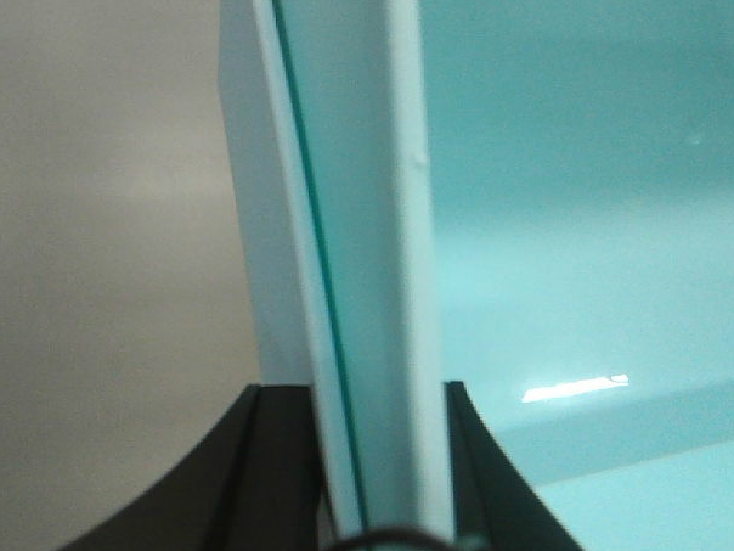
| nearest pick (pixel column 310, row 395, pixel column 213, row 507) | pixel column 213, row 507 |
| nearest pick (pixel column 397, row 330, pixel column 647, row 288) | pixel column 397, row 330 |
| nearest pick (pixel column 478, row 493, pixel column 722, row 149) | pixel column 478, row 493 |
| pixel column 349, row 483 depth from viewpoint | 9.3 centimeters |
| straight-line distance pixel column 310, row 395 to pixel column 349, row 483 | 1.6 centimeters |
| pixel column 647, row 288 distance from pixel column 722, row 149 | 6.7 centimeters |
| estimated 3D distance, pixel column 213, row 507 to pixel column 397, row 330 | 3.1 centimeters |
